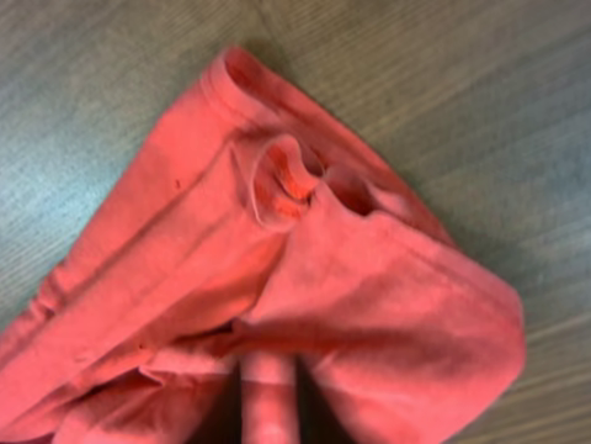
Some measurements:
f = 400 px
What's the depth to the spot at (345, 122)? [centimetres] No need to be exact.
about 17 cm
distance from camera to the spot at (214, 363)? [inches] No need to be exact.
about 8 in
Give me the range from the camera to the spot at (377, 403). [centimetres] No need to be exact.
about 18 cm
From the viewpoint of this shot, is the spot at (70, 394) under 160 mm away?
no
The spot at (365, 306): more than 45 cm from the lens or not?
no
